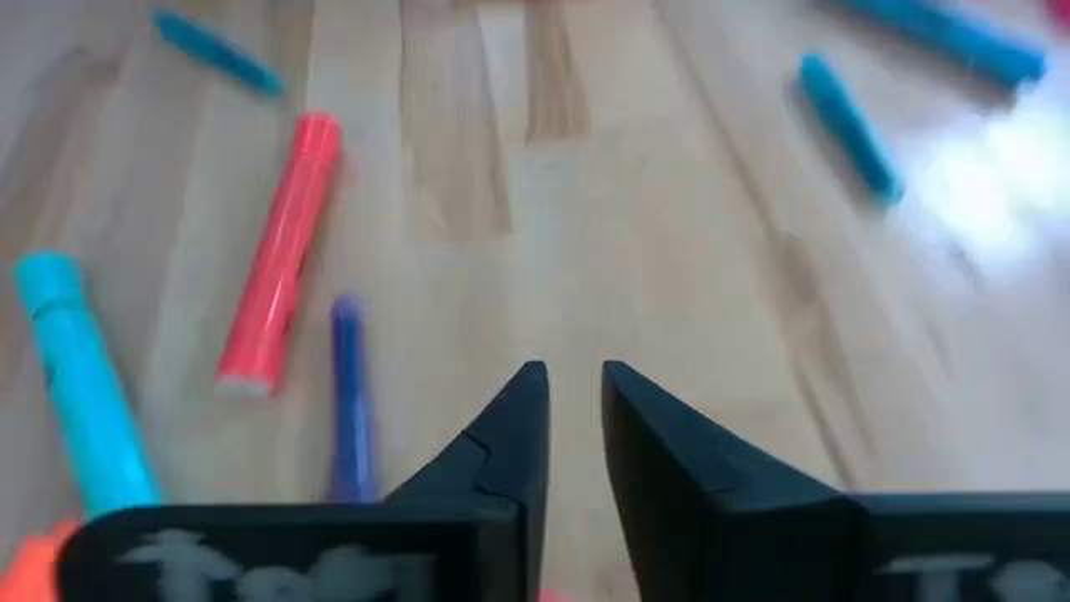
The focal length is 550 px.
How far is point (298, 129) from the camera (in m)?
0.23
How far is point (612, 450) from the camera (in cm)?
9.6
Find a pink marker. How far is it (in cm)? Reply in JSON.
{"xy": [275, 251], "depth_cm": 19.6}
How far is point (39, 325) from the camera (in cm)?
18.0
